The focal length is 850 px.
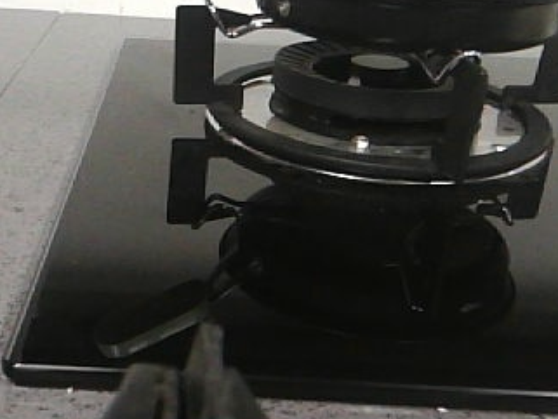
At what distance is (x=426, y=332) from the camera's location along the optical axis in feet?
0.922

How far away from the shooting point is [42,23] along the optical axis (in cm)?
65.6

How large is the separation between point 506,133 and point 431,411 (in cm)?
23.6

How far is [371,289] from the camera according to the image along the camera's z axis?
30.3cm

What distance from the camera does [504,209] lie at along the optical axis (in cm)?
38.1

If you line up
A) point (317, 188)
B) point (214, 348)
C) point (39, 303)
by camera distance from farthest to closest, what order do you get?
point (317, 188), point (39, 303), point (214, 348)

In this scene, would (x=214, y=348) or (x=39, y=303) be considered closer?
(x=214, y=348)

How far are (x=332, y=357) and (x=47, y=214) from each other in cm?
14.6

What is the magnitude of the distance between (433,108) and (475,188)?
4.3 centimetres

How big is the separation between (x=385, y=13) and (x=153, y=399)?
281 millimetres

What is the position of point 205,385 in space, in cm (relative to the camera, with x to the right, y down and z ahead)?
(-0.9, 2.3, 11.0)

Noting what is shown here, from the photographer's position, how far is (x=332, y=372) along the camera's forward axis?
0.255m

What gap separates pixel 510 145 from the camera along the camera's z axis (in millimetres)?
436

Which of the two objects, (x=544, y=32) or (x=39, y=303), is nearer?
(x=39, y=303)

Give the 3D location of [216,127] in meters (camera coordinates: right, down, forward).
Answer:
(-0.032, -0.041, 0.431)

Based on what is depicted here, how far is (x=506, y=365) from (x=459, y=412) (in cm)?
2.7

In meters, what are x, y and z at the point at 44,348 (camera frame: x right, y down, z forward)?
(-0.070, 0.042, 0.250)

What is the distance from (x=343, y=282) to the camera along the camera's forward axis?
1.002 feet

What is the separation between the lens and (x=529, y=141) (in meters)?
0.439

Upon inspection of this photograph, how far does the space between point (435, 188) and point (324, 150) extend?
5.2cm

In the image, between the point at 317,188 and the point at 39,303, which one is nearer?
the point at 39,303

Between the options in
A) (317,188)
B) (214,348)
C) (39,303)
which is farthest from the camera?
(317,188)

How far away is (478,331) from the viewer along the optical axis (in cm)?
28.6
